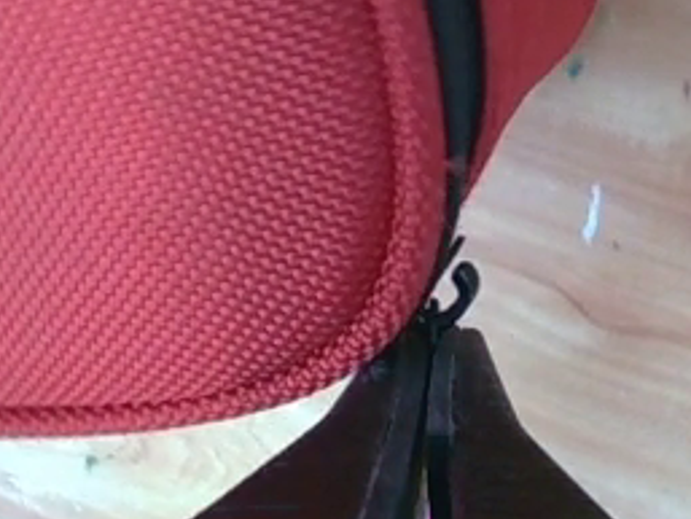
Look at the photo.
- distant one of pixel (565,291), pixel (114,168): pixel (565,291)
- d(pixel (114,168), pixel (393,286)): 1.2 inches
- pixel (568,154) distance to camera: 8.4 inches
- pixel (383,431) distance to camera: 4.1 inches
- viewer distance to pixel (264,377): 5.1 inches
